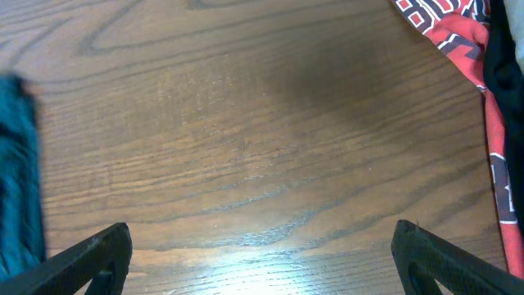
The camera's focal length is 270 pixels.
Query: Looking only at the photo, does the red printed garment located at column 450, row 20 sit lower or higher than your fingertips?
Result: Higher
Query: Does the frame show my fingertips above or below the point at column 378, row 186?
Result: Below
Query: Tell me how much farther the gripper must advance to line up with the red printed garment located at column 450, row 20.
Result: 14.7 cm
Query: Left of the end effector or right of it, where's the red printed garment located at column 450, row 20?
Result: Right
